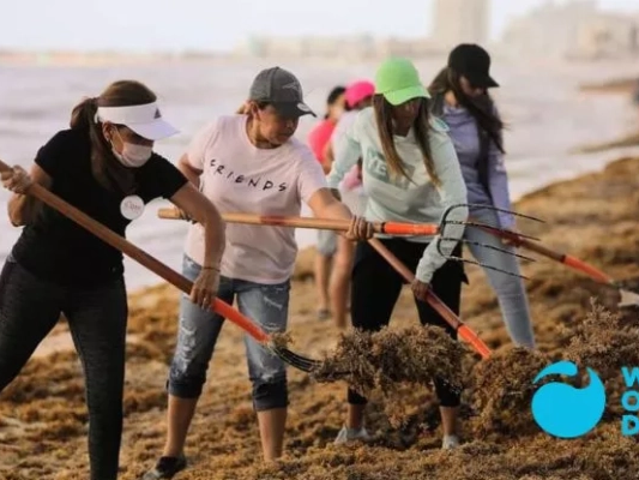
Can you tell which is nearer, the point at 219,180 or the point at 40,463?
the point at 219,180

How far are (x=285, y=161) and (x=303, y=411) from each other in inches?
138

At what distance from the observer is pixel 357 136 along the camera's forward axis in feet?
30.0

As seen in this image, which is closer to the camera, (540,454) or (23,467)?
(540,454)

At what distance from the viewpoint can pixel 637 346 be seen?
8207 millimetres

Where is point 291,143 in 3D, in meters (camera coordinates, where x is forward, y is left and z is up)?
(8.14, 0.11, 0.38)

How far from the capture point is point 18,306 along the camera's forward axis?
731 cm

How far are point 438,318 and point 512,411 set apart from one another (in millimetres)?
531

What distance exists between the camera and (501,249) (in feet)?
32.0

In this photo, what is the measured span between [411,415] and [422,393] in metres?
0.50

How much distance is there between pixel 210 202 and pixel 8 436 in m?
3.59

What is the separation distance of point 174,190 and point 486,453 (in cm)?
181

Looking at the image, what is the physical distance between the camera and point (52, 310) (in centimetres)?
735

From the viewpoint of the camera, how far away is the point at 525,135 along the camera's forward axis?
72.7 metres

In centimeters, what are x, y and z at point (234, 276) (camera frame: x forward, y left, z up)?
(842, 35, -15)

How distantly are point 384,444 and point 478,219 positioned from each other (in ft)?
3.84

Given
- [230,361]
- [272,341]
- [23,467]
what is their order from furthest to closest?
[230,361] > [23,467] > [272,341]

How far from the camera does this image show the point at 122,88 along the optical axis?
7030 mm

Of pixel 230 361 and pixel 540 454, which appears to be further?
pixel 230 361

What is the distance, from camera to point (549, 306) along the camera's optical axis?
50.4 ft

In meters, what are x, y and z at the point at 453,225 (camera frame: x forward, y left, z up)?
(8.57, -0.56, 0.06)

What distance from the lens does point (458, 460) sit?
8037mm

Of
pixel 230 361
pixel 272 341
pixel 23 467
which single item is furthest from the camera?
pixel 230 361
